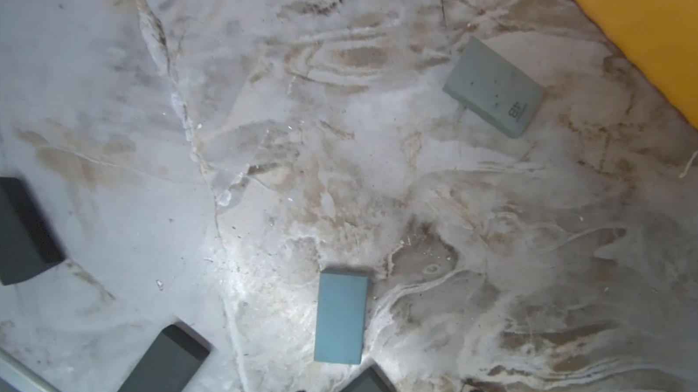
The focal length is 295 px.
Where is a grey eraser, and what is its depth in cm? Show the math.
Location: (493, 87)
Edges: (456, 62), (533, 117)
Size in the image = sqrt((533 - 456)^2 + (117 - 62)^2) = 95 px
Real size: about 4.5 cm
Distance from the camera = focal length * real size / size in the image = 295 * 4.5 / 95 = 14.0 cm
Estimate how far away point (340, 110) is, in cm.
15.1
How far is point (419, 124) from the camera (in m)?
0.153
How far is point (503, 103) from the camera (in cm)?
14.4
